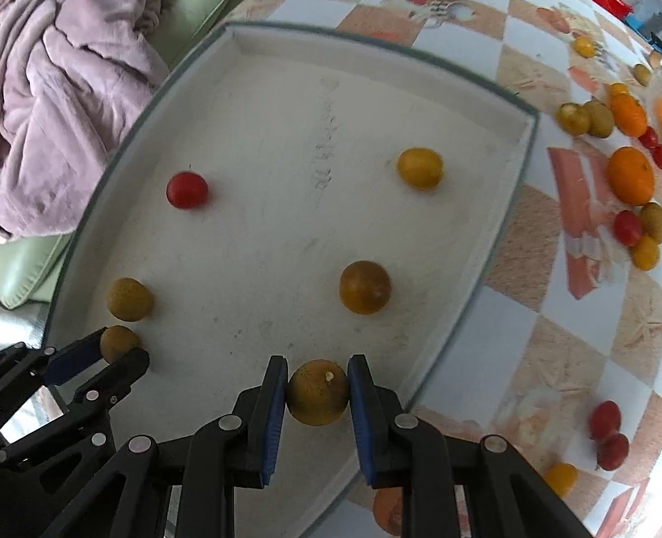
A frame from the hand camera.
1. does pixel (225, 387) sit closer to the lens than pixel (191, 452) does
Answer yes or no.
no
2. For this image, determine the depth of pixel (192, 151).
17.0 centimeters
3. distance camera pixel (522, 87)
15.0 centimeters
